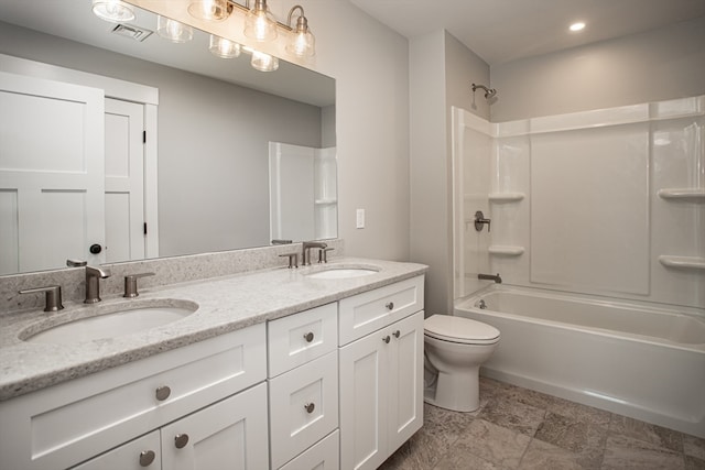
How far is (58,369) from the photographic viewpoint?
0.69 metres

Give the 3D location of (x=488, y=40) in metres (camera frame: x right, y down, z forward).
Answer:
(1.01, -1.45, 2.76)

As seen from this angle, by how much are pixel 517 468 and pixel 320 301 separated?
132 centimetres

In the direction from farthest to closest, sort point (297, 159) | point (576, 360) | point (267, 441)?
point (576, 360) → point (297, 159) → point (267, 441)

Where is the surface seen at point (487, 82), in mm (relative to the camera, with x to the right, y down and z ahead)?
(1182, -1341, 3260)

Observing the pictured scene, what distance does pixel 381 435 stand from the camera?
156 centimetres

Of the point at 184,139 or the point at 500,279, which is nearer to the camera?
the point at 184,139

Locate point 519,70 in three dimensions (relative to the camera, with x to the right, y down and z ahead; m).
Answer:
(1.42, -1.39, 3.16)

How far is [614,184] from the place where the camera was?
278 cm

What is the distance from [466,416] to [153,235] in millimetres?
1926

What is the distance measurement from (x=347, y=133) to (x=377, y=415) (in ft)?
4.96

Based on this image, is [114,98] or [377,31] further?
[377,31]

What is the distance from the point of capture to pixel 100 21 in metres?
1.24

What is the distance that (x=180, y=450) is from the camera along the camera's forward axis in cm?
88

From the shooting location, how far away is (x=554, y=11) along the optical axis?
7.72 feet

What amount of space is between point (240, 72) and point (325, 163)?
644mm

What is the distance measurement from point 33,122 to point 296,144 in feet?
3.53

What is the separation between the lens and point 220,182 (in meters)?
1.59

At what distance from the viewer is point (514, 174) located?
321cm

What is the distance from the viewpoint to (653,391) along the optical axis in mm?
2070

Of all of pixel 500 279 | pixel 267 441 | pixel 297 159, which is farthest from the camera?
pixel 500 279

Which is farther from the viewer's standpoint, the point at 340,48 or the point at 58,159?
the point at 340,48

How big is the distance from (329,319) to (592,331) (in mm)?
1837
